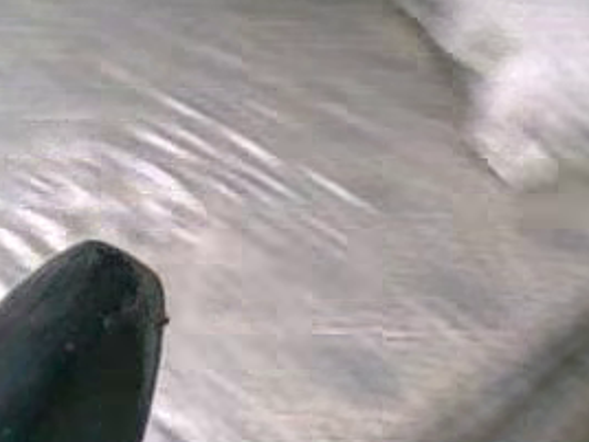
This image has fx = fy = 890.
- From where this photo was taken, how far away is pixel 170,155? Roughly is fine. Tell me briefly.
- 96 cm or so.
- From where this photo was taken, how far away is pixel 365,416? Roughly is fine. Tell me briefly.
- 64 cm or so.
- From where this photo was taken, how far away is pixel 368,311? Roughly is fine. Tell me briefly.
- 74 cm or so.
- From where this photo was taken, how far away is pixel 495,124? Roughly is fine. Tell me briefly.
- 96 cm or so.
